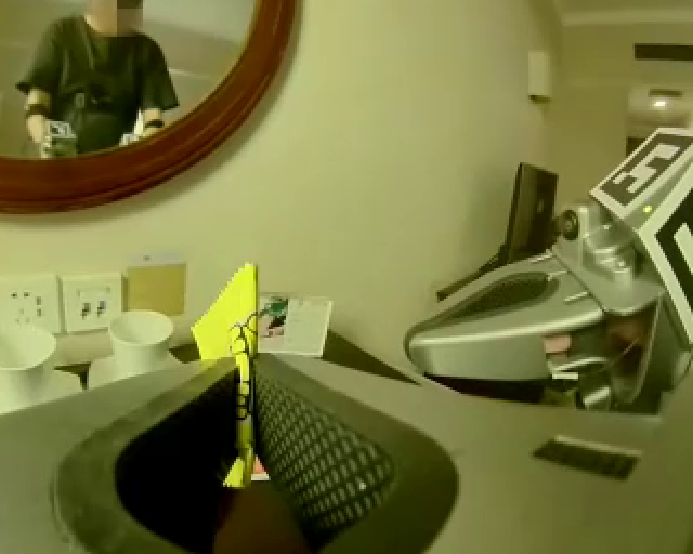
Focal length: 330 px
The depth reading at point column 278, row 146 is 21.4 in.
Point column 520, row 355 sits 6.4 in from the camera.
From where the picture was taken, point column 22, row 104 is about 8.7 in away.
